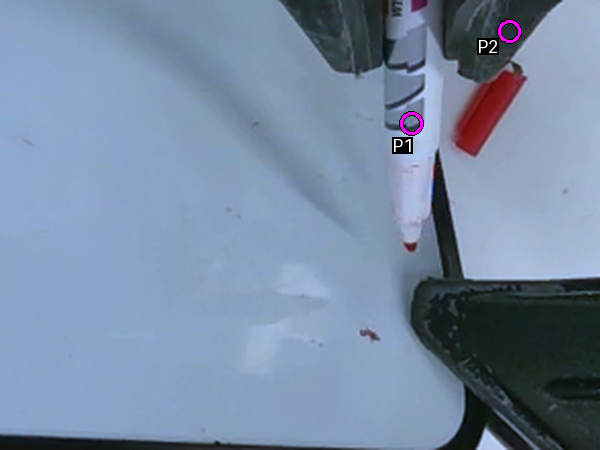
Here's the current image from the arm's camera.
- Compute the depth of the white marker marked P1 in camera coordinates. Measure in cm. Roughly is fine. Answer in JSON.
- {"answer_cm": 15}
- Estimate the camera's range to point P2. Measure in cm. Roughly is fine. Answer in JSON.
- {"answer_cm": 11}
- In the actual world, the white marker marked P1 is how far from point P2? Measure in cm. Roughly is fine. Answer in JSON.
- {"answer_cm": 4}
